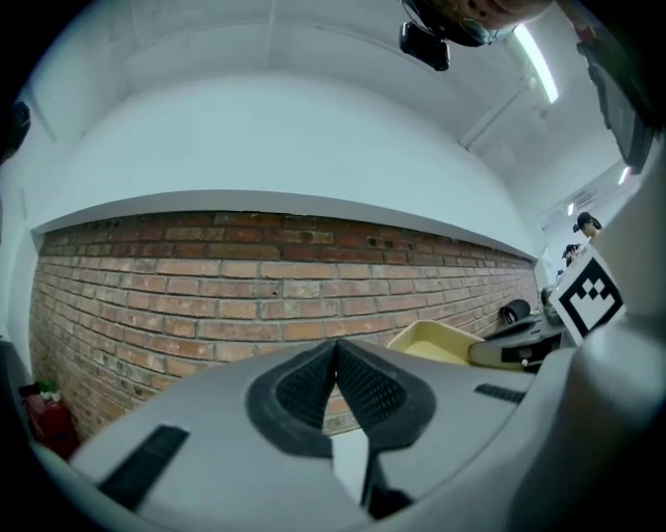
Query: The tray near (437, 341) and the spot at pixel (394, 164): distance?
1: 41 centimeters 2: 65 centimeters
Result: 2
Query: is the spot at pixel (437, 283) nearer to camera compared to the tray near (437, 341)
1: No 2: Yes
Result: 1
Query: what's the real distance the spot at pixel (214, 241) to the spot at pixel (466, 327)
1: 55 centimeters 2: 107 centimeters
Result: 2
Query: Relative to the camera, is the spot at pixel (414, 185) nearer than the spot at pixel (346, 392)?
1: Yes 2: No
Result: 2
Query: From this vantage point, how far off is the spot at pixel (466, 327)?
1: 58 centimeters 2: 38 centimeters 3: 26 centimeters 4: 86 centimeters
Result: 1
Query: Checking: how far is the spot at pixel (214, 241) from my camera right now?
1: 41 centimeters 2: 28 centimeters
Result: 1
